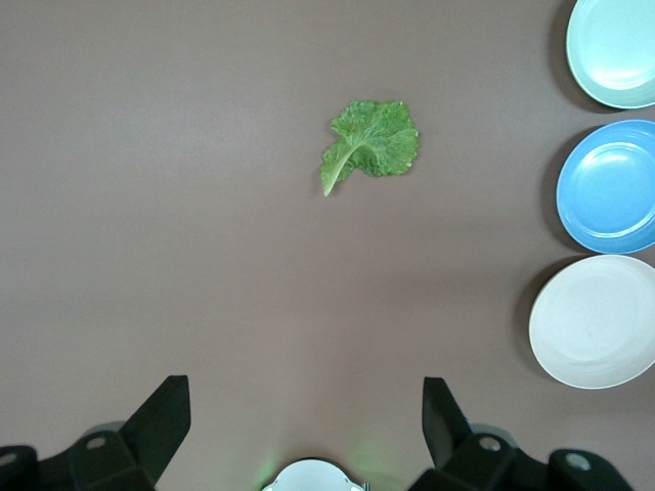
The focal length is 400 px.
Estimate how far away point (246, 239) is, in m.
0.630
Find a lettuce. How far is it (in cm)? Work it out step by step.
Pixel: (376, 143)
Edge pixels: (325, 152), (414, 126)
Size in pixels = √((414 − 325)² + (152 − 126)²) = 93 px
Actual size ≈ 13.8 cm
Depth = focal length × actual size ÷ size in pixels = 400 × 13.8 ÷ 93 = 59.4 cm
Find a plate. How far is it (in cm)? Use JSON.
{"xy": [592, 317], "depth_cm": 63.4}
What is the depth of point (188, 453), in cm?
70.8
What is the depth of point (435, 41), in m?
0.569
